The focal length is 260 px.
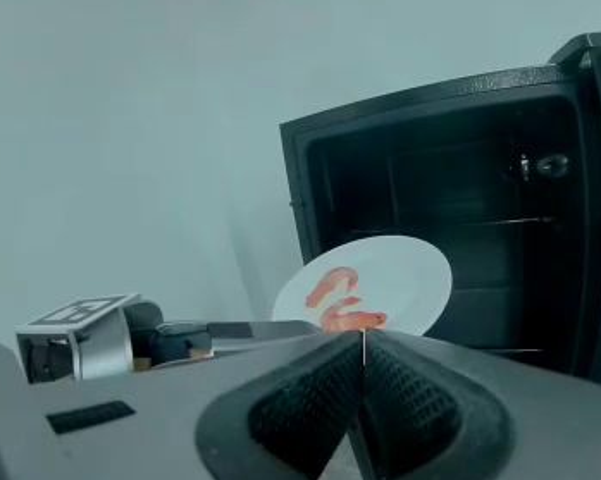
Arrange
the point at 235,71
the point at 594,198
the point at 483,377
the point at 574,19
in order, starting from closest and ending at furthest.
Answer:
the point at 483,377, the point at 594,198, the point at 574,19, the point at 235,71

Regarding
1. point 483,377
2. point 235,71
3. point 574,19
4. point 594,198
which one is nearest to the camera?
point 483,377

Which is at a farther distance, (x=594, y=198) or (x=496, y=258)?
(x=496, y=258)

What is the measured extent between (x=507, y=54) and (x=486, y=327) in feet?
2.167

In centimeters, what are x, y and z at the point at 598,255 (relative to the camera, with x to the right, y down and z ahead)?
(29.4, 3.1, 15.9)

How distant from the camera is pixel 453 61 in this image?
42.5cm

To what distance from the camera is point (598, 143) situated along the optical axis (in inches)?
5.20

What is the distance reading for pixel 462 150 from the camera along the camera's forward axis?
1.494ft

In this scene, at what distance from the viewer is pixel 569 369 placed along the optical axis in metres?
0.210

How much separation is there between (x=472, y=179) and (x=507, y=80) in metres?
0.332

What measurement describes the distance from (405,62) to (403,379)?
2.143ft

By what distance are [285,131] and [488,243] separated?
486 millimetres

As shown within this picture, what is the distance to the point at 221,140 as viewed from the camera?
0.927 metres

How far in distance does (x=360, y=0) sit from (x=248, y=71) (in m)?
0.426

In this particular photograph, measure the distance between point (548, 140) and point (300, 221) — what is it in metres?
0.340

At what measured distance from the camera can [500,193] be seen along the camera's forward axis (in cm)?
43.5

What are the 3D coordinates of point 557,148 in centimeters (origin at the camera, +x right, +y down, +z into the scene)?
(28.2, -9.4, 18.9)

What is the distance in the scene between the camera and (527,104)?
0.177m

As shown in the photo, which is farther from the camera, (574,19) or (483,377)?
(574,19)

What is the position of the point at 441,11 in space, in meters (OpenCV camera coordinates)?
(0.300, -0.524, 0.395)

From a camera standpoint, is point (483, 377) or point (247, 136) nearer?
point (483, 377)

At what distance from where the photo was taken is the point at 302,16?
59.9 centimetres

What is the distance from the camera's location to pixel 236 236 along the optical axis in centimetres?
102.9
